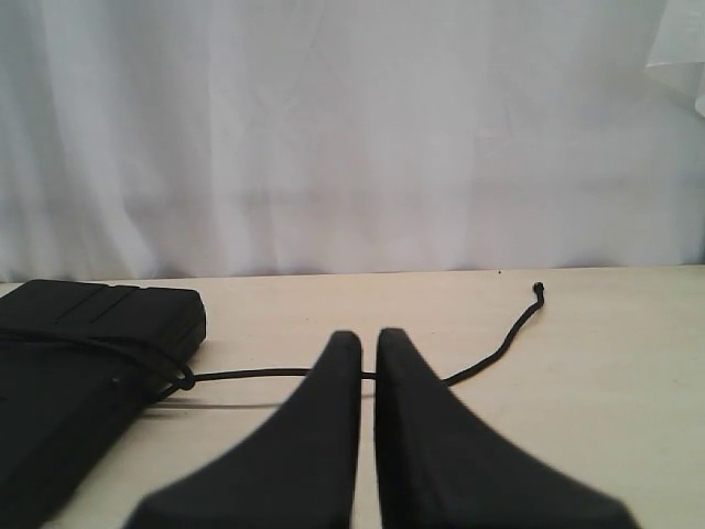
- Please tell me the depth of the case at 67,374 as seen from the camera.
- 0.432 m
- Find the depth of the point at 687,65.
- 0.629 m
